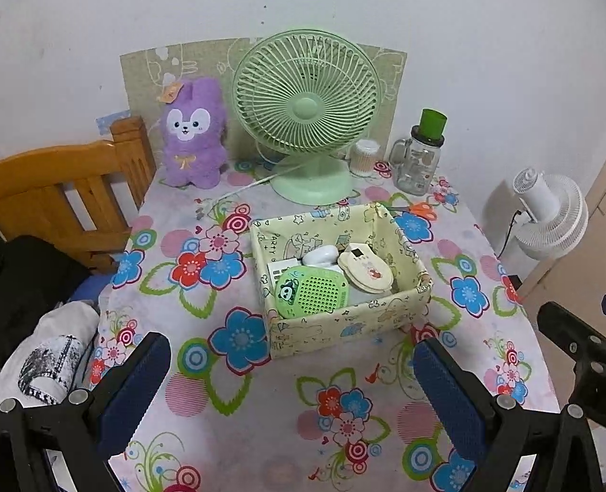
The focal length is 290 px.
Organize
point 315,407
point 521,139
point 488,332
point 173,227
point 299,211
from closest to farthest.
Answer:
point 315,407
point 488,332
point 173,227
point 299,211
point 521,139

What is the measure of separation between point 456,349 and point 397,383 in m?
0.112

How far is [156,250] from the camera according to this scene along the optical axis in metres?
0.460

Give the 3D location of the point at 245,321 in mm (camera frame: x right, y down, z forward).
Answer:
(-78, 104, 388)

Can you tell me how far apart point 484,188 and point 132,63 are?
3.380 feet

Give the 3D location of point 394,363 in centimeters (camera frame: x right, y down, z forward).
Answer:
(12.5, 15.8, 35.9)

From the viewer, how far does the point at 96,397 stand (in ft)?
0.201

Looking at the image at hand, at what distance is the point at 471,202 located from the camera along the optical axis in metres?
0.854

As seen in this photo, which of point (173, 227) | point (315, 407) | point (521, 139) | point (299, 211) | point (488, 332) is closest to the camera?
point (315, 407)

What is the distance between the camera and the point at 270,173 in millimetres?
626

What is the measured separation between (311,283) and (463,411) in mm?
301

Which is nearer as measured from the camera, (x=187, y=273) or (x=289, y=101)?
(x=289, y=101)

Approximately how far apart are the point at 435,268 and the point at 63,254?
3.375 feet

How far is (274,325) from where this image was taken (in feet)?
0.933

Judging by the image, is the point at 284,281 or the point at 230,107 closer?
the point at 284,281

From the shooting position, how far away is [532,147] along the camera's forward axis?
2.296 ft

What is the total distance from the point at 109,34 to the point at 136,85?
140mm

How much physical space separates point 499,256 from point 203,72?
3.233 feet

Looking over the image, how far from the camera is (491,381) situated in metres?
0.334

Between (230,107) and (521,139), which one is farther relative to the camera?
(521,139)

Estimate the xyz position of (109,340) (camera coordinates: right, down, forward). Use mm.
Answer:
(-277, 136, 338)

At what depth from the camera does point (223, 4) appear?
39.3 cm

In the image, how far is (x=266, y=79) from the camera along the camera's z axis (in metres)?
0.347
